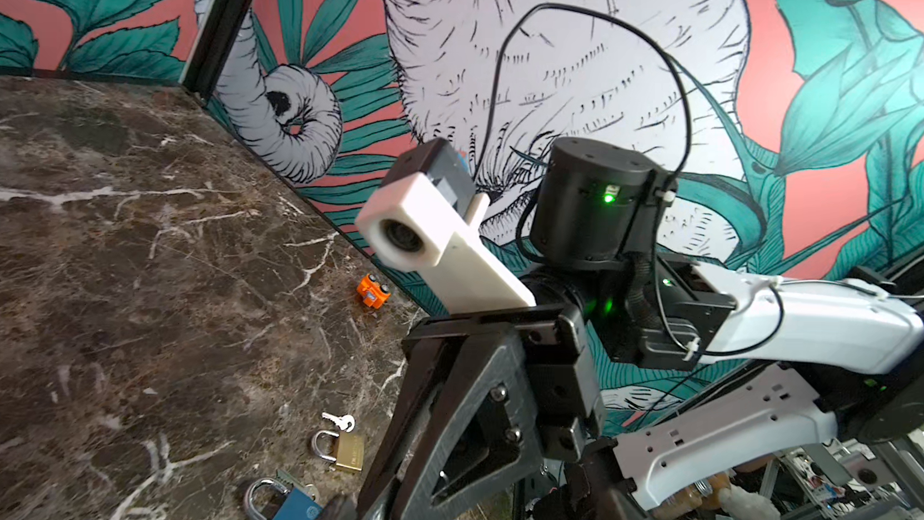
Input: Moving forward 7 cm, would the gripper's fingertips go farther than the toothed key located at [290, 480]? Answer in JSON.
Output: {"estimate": false}
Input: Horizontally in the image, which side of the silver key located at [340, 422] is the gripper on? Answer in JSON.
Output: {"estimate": "right"}
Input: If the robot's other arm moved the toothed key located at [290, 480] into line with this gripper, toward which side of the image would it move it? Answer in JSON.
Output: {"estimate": "right"}
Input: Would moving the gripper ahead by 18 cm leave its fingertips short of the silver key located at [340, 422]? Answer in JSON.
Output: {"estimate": true}
